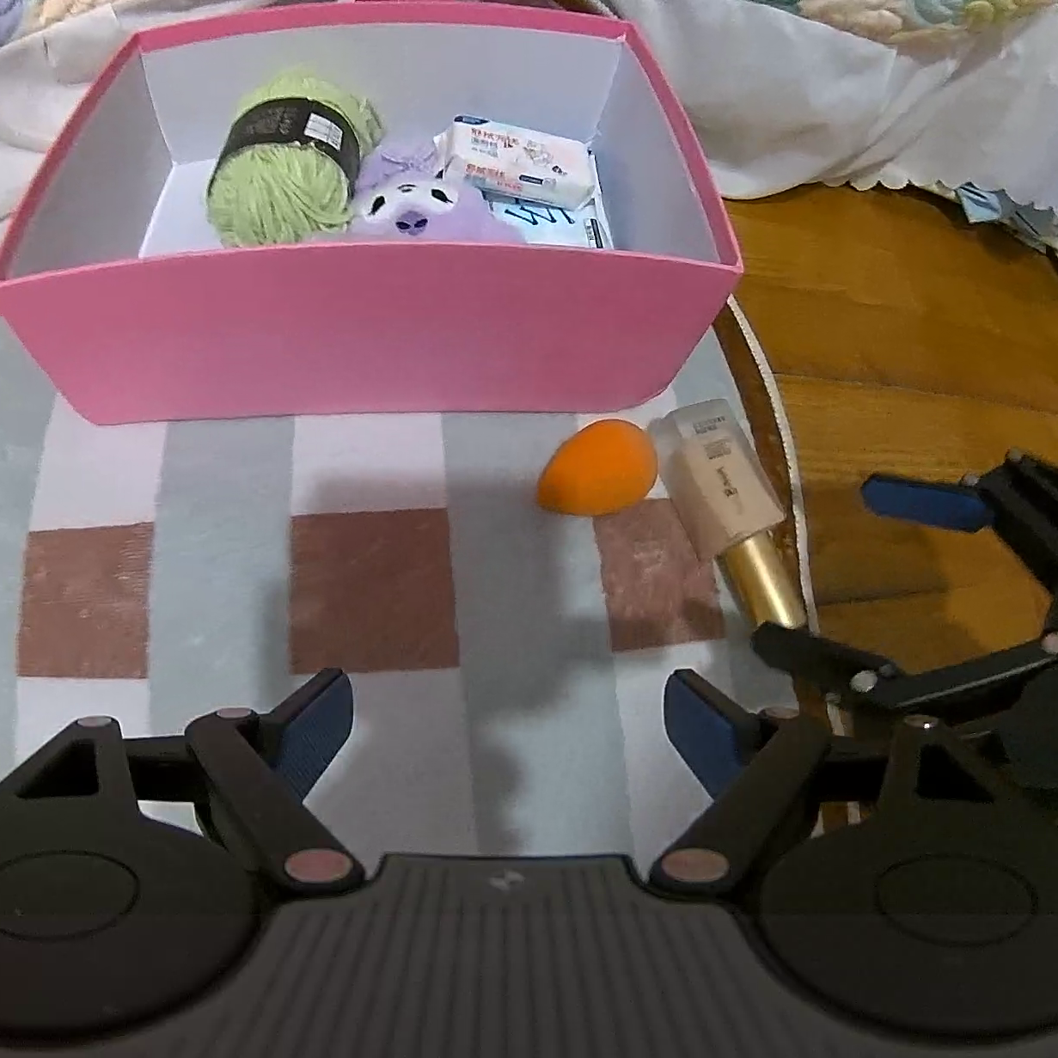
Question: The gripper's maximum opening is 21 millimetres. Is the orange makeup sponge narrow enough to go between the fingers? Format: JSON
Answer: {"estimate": false}

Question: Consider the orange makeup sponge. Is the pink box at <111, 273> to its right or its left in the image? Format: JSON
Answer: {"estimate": "left"}

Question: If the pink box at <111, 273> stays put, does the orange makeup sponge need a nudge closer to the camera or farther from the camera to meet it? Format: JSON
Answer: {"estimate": "closer"}

